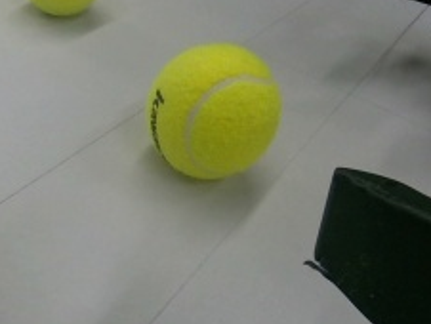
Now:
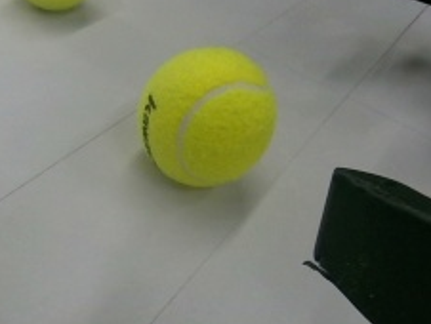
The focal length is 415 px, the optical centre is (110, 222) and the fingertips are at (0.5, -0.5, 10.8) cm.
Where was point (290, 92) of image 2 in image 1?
[294, 90]
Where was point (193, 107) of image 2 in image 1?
[200, 100]
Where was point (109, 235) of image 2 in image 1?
[120, 226]
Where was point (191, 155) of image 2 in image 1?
[199, 147]
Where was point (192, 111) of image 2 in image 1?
[199, 103]
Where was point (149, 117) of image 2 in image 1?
[157, 111]
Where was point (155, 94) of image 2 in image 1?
[163, 89]
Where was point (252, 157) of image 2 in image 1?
[259, 147]
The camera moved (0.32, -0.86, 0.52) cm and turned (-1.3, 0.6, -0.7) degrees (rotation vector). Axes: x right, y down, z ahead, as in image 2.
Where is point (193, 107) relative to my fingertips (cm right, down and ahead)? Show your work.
In image 1: (200, 100)
Lens distortion: small
Without the rotation = (200, 100) rotated by (1.3, -0.6, 0.7) degrees = (198, 91)
Disparity in y = 91 - 107 = -16 px
Pixels from centre = 91 - 222 = -131 px
Depth = (focal length · move down - pixels from centre · move ahead) / disparity = (415 · (-0.86) - (-131) · 0.52) / (-16) = (-356.9 - (-68.12)) / (-16) = -288.78 / (-16) = 18.0 cm
Right of the camera = (x - centre x) · depth / focal length = (193 - 110) · 18.0 / 415 = 3.6 cm
Down from the camera = (y - centre y) · depth / focal length = (107 - 222) · 18.0 / 415 = -5.0 cm
From the fingertips = (right, down, depth) - fingertips = (3.6, -5.0, 18.0) - (0.5, -0.5, 10.8) = (3.1, -4.5, 7.2) cm
Between the fingers? no
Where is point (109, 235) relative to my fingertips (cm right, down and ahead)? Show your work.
In image 1: (120, 226)
Lens distortion: small
Without the rotation = (120, 226) rotated by (1.3, -0.6, 0.7) degrees = (116, 217)
Disparity in y = 217 - 235 = -18 px
Pixels from centre = 217 - 222 = -5 px
Depth = (focal length · move down - pixels from centre · move ahead) / disparity = (415 · (-0.86) - (-5) · 0.52) / (-18) = (-356.9 - (-2.6)) / (-18) = -354.3 / (-18) = 19.7 cm
Right of the camera = (x - centre x) · depth / focal length = (109 - 110) · 19.7 / 415 = 0.0 cm
Down from the camera = (y - centre y) · depth / focal length = (235 - 222) · 19.7 / 415 = 0.6 cm
From the fingertips = (right, down, depth) - fingertips = (0.0, 0.6, 19.7) - (0.5, -0.5, 10.8) = (-0.5, 1.1, 8.9) cm
Between the fingers? no
